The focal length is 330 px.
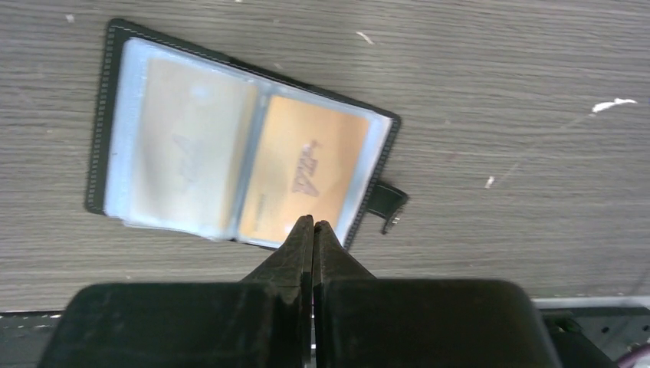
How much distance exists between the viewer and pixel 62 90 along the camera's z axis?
0.166 m

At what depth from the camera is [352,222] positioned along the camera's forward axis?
212 mm

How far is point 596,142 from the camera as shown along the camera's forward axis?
0.717ft

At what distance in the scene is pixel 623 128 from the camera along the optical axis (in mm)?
217

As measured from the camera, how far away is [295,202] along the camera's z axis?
19.9cm

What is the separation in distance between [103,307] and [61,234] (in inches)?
8.21

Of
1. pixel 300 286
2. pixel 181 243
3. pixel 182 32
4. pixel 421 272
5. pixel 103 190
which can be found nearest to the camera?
pixel 300 286

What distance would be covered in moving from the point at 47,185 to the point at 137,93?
0.077 meters

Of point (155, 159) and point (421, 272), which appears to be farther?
point (421, 272)

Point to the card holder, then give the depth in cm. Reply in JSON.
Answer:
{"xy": [115, 130], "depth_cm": 17.3}

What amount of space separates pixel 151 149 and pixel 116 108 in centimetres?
2.6

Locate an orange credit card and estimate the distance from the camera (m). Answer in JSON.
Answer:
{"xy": [306, 165], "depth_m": 0.192}

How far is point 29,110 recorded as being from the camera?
16.8 centimetres

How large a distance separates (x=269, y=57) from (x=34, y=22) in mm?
110

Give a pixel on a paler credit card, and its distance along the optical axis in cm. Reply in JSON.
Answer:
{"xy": [188, 146], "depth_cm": 18.4}

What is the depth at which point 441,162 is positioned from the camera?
0.209m

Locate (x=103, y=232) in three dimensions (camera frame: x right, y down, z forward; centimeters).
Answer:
(-13.0, 2.7, 19.7)

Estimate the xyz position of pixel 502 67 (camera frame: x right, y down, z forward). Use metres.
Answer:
(0.106, -0.070, 0.192)

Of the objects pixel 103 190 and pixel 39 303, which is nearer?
pixel 103 190

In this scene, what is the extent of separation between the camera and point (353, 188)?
0.662ft
